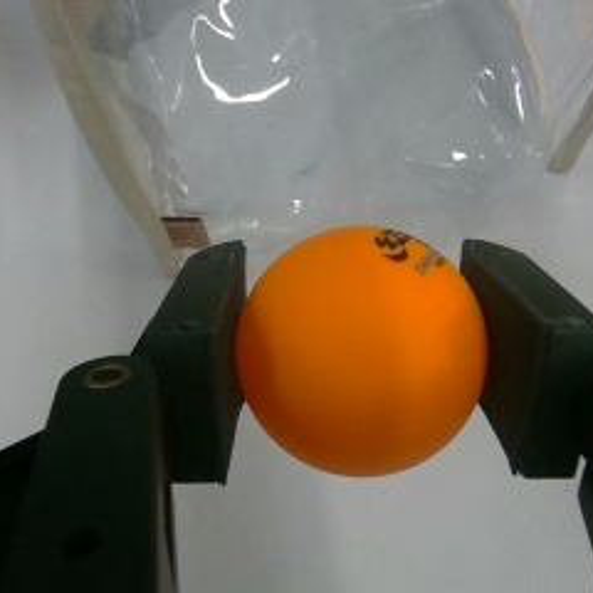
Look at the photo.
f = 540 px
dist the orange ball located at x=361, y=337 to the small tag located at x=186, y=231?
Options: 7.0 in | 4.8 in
7.0 in
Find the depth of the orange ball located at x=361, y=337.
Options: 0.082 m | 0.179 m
0.082 m
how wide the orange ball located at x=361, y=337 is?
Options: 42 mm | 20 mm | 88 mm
42 mm
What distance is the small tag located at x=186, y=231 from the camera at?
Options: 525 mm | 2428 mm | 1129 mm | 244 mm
244 mm
